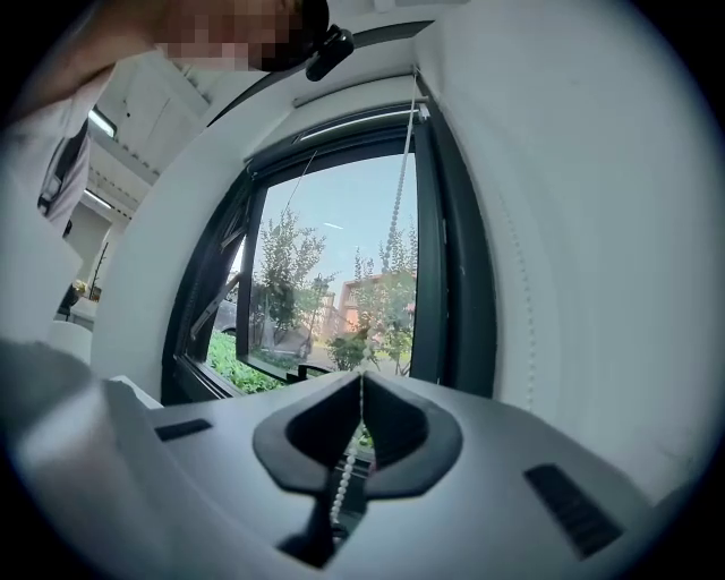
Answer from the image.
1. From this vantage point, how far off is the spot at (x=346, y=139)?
443 mm
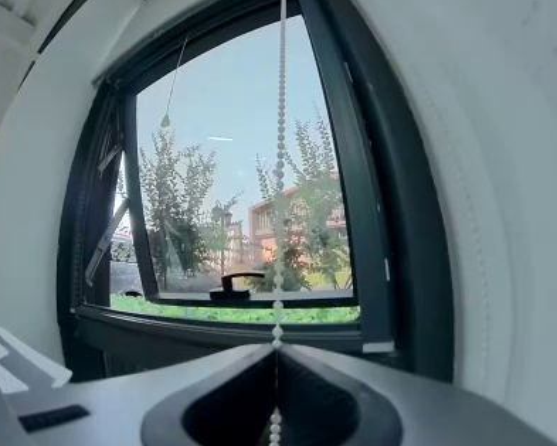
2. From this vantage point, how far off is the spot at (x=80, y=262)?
445 mm
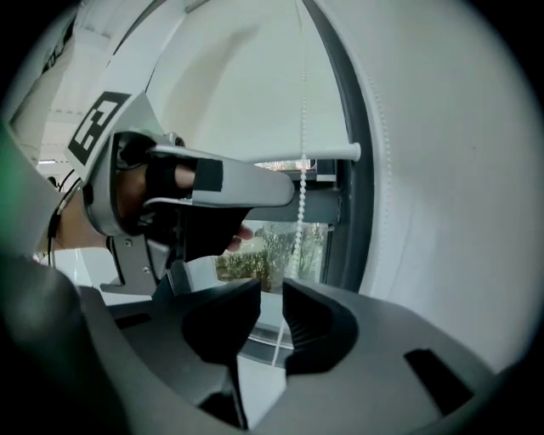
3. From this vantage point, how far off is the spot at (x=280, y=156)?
172 mm
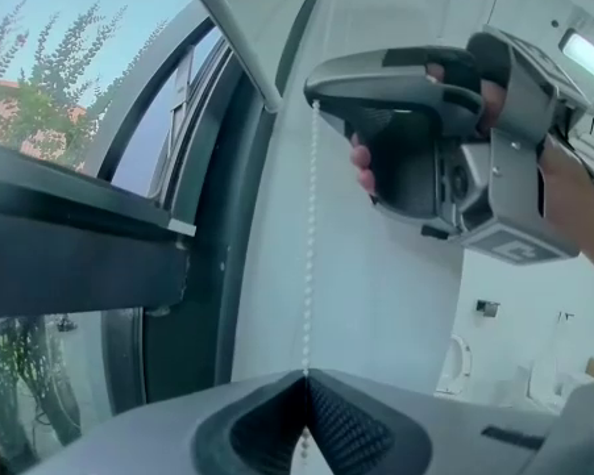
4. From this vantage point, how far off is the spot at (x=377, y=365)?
164 mm
